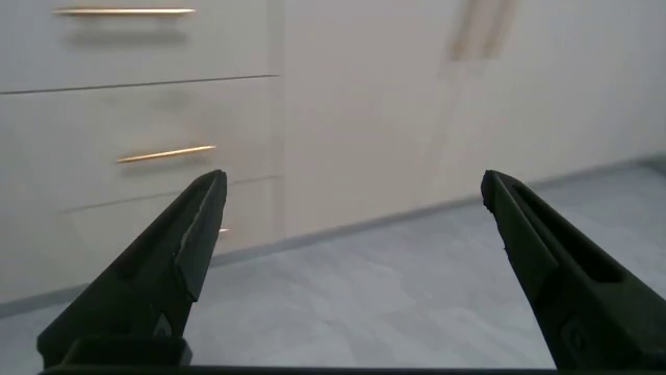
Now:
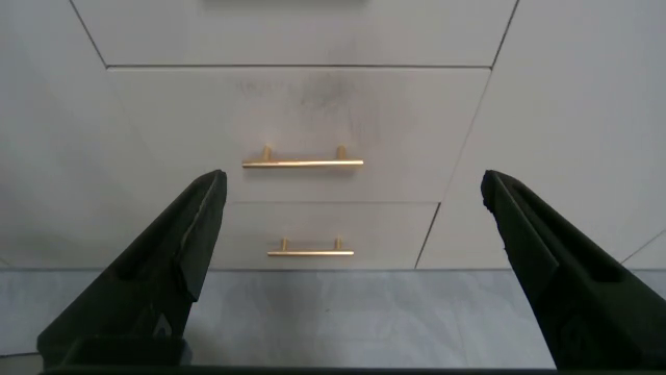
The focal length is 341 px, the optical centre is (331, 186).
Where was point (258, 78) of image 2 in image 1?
[122, 94]
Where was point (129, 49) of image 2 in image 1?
[15, 78]
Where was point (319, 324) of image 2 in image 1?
[211, 307]
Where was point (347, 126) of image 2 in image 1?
[194, 123]
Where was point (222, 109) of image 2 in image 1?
[96, 120]
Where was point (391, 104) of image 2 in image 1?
[220, 104]
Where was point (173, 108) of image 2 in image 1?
[54, 122]
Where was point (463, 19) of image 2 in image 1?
[248, 48]
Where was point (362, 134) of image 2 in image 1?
[206, 128]
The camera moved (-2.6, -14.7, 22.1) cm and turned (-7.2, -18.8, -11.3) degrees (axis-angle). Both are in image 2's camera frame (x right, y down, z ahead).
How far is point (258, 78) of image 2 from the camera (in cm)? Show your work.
Match in image 1: (122, 94)
Lens distortion: small
Corrected for the turn = (122, 94) rotated by (7.2, 18.8, 11.3) degrees = (271, 34)
Shift in y = 34 - 78 = -44 px
Pixels from centre = 34 - 186 = -152 px
Depth = (focal length * move down - pixels from centre * move ahead) / shift = (341 * (-14.7) - (-152) * 22.1) / (-44) = (-5012.7 - (-3359.2)) / (-44) = -1653.5 / (-44) = 37.6 cm
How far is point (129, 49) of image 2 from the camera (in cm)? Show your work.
Match in image 1: (15, 78)
Lens distortion: small
Corrected for the turn = (15, 78) rotated by (7.2, 18.8, 11.3) degrees = (193, 13)
Shift in x = 193 - 129 = 64 px
Pixels from centre = 193 - 331 = -138 px
Depth = (focal length * move right - pixels from centre * move ahead) / shift = (341 * (-2.6) - (-138) * 22.1) / 64 = (-886.6 - (-3049.8)) / 64 = 2163.2 / 64 = 33.8 cm
